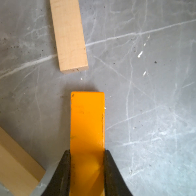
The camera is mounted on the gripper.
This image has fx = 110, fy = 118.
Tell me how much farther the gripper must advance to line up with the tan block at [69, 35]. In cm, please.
4 cm
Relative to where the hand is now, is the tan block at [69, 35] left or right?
left
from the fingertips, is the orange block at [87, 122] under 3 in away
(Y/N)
Y
